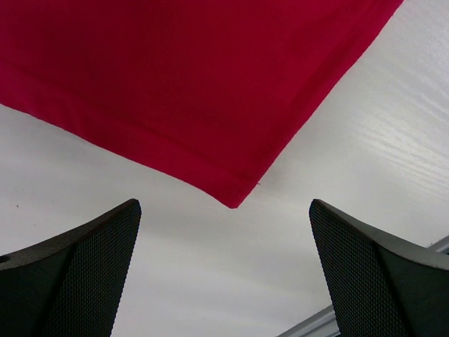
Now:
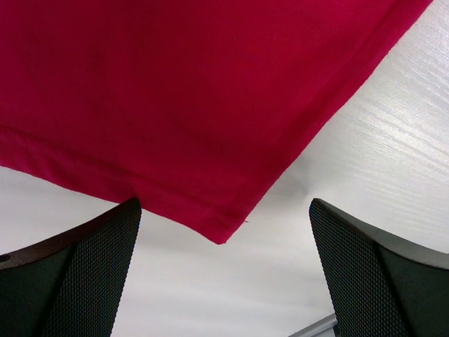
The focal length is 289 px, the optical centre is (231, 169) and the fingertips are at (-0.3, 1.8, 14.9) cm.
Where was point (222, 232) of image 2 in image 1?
[235, 195]
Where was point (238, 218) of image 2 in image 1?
[251, 181]
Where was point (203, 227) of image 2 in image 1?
[216, 190]
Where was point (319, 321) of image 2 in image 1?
[322, 310]
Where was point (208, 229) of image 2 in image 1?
[221, 192]
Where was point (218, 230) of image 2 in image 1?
[230, 193]
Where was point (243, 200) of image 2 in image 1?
[256, 162]
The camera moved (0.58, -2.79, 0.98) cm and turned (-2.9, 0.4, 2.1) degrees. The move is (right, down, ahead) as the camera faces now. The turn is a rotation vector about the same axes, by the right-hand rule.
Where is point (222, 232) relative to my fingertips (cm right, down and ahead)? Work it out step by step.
Match in image 1: (235, 195)
Lens distortion: small
With the camera's turn undone = (235, 195) rotated by (2.9, -0.4, -2.1) degrees = (234, 180)
Disparity in y = 180 - 232 = -52 px
Pixels from centre = 180 - 169 = 11 px
Depth = (focal length * move down - pixels from centre * move ahead) / disparity = (289 * (-2.79) - 11 * 0.98) / (-52) = (-806.31 - 10.78) / (-52) = -817.09 / (-52) = 15.7 cm
Right of the camera = (x - centre x) * depth / focal length = (222 - 231) * 15.7 / 289 = -0.5 cm
Down from the camera = (y - centre y) * depth / focal length = (232 - 169) * 15.7 / 289 = 3.4 cm
Offset = (right, down, depth) - fingertips = (-0.5, 3.4, 15.7) - (-0.3, 1.8, 14.9) = (-0.2, 1.6, 0.8) cm
Is that point where the fingertips would close? maybe
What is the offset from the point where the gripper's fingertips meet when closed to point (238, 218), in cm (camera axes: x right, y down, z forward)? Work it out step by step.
Match in image 1: (251, 181)
Lens distortion: small
With the camera's turn undone = (251, 181) rotated by (2.9, -0.4, -2.1) degrees = (249, 166)
Disparity in y = 166 - 218 = -52 px
Pixels from centre = 166 - 169 = -3 px
Depth = (focal length * move down - pixels from centre * move ahead) / disparity = (289 * (-2.79) - (-3) * 0.98) / (-52) = (-806.31 - (-2.94)) / (-52) = -803.37 / (-52) = 15.4 cm
Right of the camera = (x - centre x) * depth / focal length = (238 - 231) * 15.4 / 289 = 0.4 cm
Down from the camera = (y - centre y) * depth / focal length = (218 - 169) * 15.4 / 289 = 2.6 cm
Offset = (right, down, depth) - fingertips = (0.4, 2.6, 15.4) - (-0.3, 1.8, 14.9) = (0.7, 0.8, 0.5) cm
Is that point where the fingertips would close? yes
